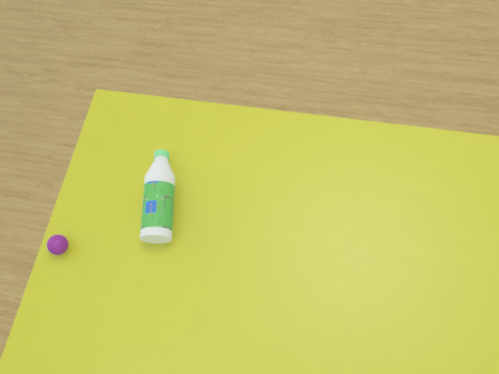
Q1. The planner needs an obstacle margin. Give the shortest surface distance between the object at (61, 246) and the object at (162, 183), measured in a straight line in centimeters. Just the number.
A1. 14.9

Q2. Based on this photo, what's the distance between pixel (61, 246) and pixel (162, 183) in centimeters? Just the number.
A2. 22.7

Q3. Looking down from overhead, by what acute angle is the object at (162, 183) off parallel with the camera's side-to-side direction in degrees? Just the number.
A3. 90

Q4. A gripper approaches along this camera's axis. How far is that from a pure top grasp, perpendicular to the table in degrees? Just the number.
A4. 23

